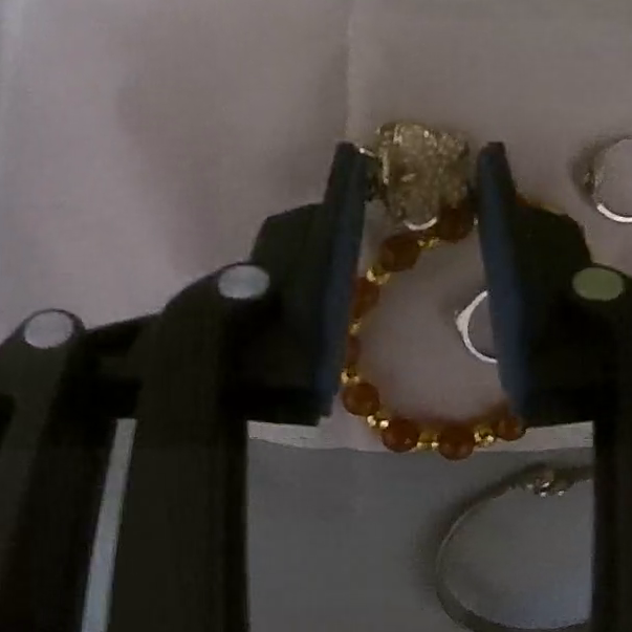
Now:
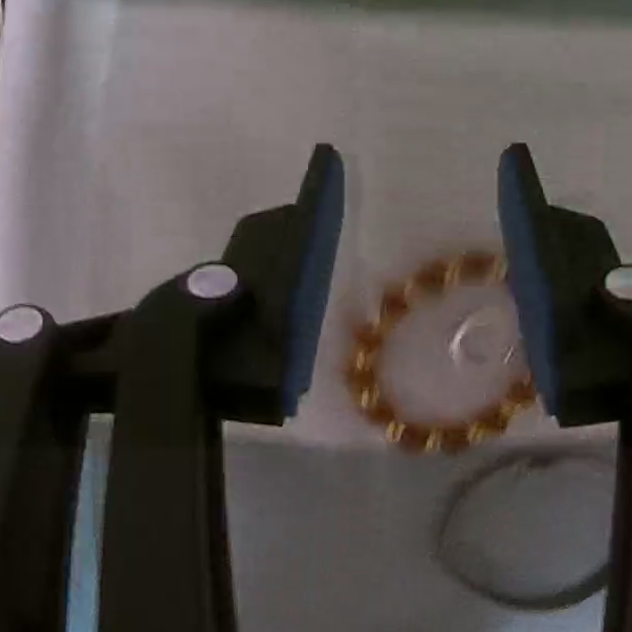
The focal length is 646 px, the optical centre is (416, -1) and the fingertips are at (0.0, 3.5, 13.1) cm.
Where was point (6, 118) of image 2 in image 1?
out of view
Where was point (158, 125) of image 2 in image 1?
[93, 6]
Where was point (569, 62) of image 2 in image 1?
out of view
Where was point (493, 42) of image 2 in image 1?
out of view
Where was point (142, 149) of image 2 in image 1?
[72, 34]
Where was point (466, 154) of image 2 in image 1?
[486, 64]
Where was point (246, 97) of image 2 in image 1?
out of view
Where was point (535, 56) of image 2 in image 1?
out of view
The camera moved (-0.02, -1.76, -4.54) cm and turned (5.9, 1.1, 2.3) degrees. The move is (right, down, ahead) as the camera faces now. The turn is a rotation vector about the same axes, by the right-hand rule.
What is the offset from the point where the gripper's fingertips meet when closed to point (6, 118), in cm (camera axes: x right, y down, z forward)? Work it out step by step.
Same point in image 1: out of view, so can't triangulate
Estimated depth ≈ 15.9 cm
Right of the camera ≈ -12.0 cm
Down from the camera ≈ 3.5 cm
From the fingertips = (right, down, depth) − fingertips = (-12.0, 3.5, 15.9) − (0.0, 3.5, 13.1) = (-12.0, 0.0, 2.8) cm
Between the fingers? no
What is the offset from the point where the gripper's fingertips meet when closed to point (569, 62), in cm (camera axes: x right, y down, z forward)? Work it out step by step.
Same point in image 1: out of view, so can't triangulate
Estimated depth ≈ 19.2 cm
Right of the camera ≈ 4.7 cm
Down from the camera ≈ 1.9 cm
From the fingertips = (right, down, depth) − fingertips = (4.7, 1.9, 19.2) − (0.0, 3.5, 13.1) = (4.7, -1.6, 6.1) cm
Between the fingers? no
